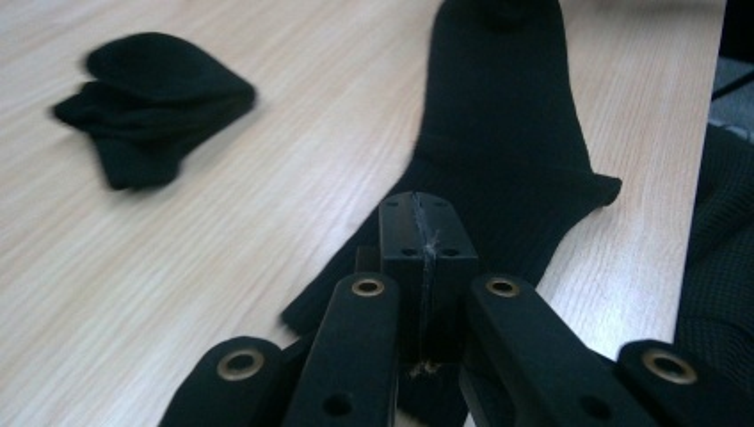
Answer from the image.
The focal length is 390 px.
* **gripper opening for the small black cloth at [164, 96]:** 7.3cm.
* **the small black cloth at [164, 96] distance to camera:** 18.0cm.
